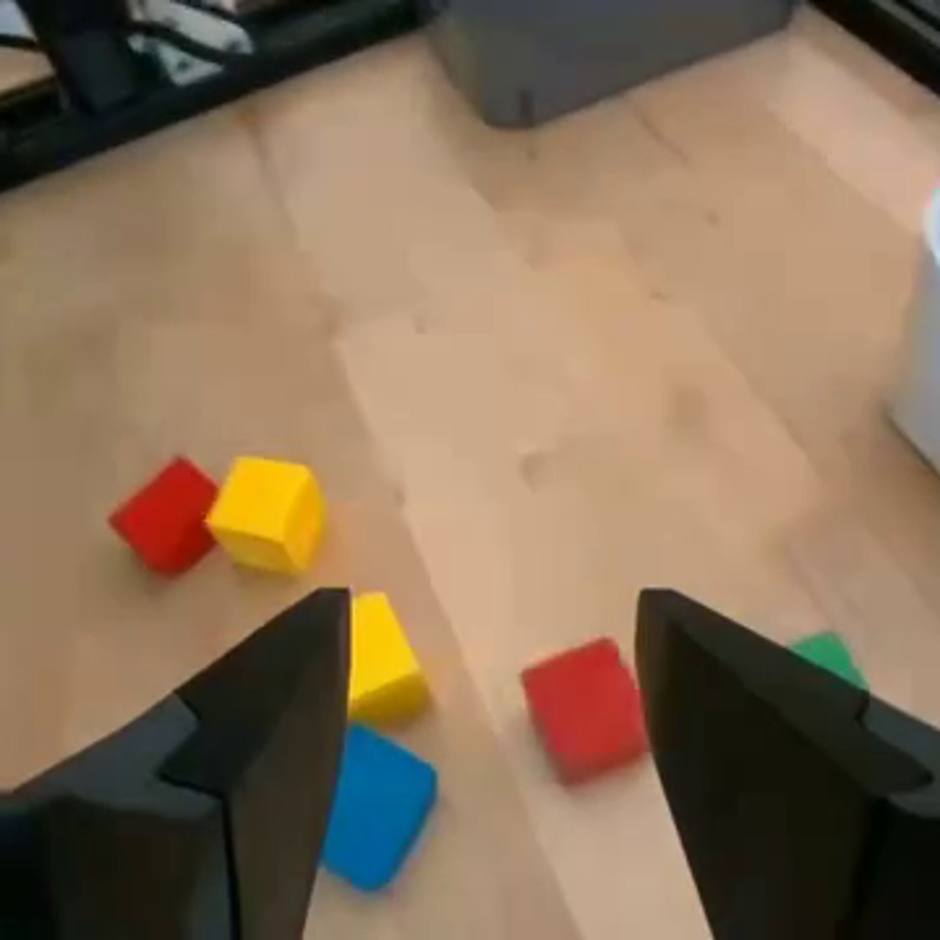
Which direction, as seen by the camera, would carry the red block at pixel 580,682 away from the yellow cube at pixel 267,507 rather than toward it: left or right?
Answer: Right
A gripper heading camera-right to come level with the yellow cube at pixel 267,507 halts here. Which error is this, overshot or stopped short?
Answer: Overshot
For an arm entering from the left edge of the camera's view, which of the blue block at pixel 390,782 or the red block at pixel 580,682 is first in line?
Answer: The blue block
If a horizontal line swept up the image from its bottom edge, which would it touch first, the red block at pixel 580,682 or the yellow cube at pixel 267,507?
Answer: The red block
